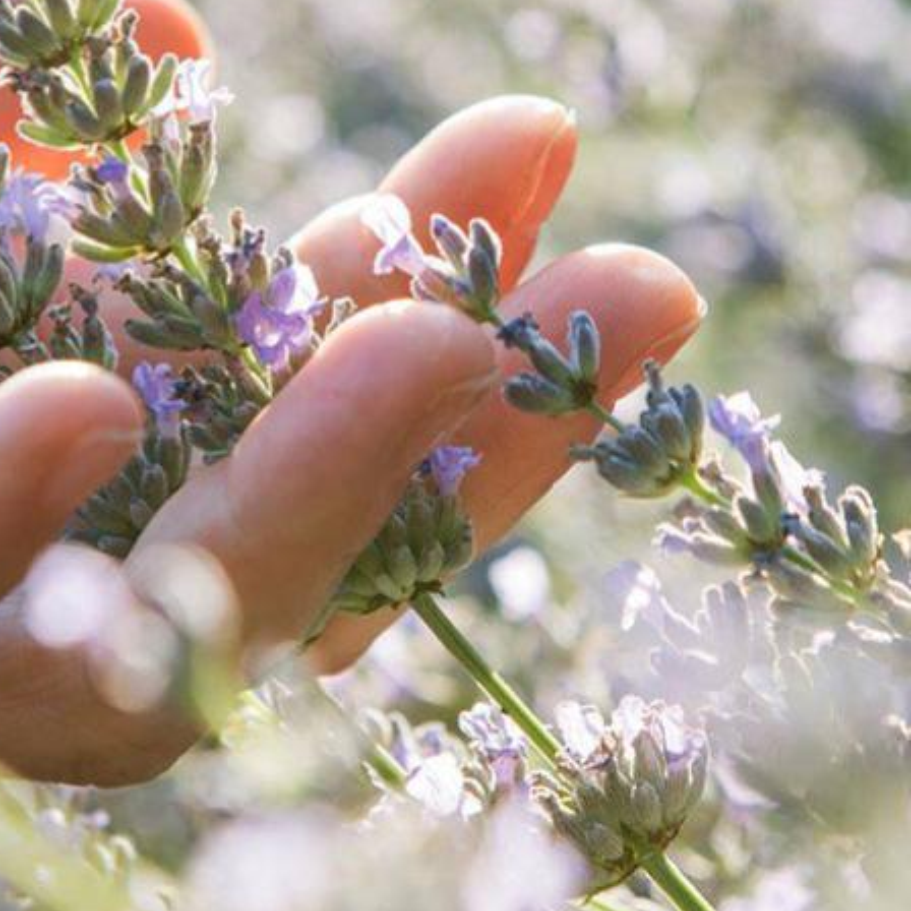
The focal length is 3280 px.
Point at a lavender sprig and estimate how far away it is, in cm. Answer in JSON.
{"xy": [84, 210], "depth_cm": 32.6}
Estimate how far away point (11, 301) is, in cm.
33.1
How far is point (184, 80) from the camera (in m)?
0.34
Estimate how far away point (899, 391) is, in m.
0.39
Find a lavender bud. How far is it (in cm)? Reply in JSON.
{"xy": [623, 783], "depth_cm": 29.7}
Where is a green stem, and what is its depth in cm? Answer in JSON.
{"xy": [489, 678], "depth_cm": 30.0}
